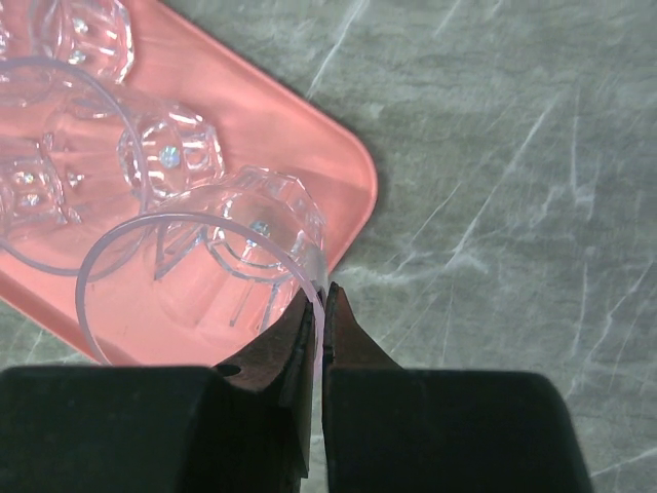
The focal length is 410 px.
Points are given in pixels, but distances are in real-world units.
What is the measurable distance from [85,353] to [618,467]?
356 millimetres

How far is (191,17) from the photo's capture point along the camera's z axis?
219mm

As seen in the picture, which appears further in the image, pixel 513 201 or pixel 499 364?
pixel 499 364

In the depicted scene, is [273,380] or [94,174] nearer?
[273,380]

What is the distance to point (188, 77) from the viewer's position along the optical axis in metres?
0.224

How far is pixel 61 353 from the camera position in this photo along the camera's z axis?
293 millimetres

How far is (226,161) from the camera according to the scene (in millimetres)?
233

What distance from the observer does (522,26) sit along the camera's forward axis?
197mm

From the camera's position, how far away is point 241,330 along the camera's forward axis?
0.833ft

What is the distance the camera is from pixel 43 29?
228mm

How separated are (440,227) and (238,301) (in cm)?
13.0

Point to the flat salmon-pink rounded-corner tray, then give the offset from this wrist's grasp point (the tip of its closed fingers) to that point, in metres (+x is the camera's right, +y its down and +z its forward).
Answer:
[344, 169], offset (0.010, -0.059, 0.074)

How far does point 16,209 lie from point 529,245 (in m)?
0.319

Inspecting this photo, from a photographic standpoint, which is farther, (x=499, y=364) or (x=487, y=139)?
(x=499, y=364)

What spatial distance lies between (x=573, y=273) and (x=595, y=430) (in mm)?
104

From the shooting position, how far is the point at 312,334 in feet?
0.327

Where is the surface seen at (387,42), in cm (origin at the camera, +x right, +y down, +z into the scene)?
(2.6, -10.4, 20.8)

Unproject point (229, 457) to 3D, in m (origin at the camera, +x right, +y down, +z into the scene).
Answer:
(-0.011, 0.022, 0.041)
